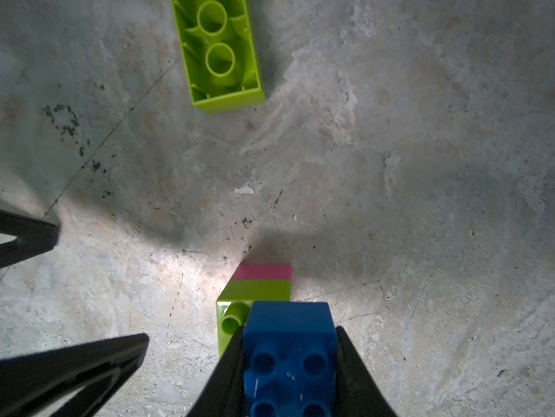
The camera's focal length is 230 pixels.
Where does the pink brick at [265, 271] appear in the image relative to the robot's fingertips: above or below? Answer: Above
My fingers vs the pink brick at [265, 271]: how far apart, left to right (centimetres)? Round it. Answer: 1 centimetre left
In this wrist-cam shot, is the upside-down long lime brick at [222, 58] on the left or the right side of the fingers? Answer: Left
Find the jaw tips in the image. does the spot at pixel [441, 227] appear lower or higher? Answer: Higher
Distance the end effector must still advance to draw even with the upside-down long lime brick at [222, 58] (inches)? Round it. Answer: 2 inches
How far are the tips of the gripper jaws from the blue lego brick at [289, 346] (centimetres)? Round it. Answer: 2 centimetres
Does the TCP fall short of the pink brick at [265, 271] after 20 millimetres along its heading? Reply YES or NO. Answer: YES
